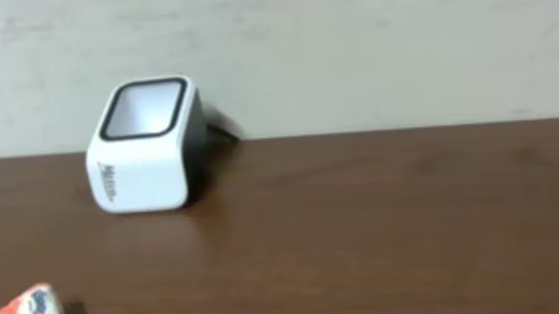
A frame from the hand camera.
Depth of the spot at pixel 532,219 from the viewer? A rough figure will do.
16 inches
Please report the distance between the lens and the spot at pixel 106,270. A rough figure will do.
17 inches
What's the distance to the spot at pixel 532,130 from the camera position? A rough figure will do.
21 inches
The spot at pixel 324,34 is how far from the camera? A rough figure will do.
22 inches
